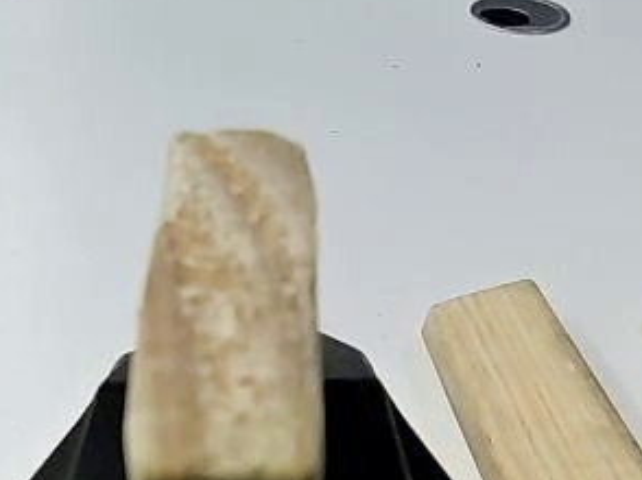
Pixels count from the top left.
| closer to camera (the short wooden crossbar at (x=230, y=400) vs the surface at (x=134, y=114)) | The short wooden crossbar at (x=230, y=400) |
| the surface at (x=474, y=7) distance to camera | 38.1 cm |
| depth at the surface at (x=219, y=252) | 6.1 cm |
